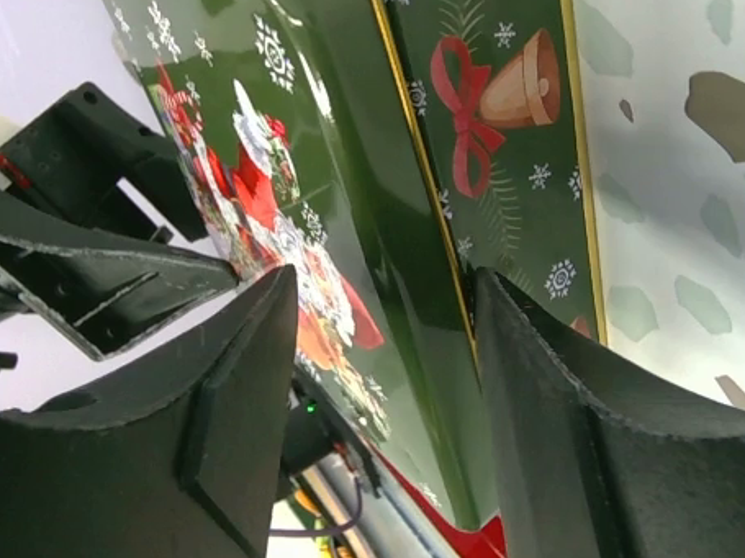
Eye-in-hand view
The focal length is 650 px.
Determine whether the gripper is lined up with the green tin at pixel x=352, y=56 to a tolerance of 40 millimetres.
no
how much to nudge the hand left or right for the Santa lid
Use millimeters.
left by 32 millimetres
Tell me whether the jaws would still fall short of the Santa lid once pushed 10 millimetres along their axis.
yes
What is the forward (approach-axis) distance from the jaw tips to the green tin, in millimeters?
9 millimetres
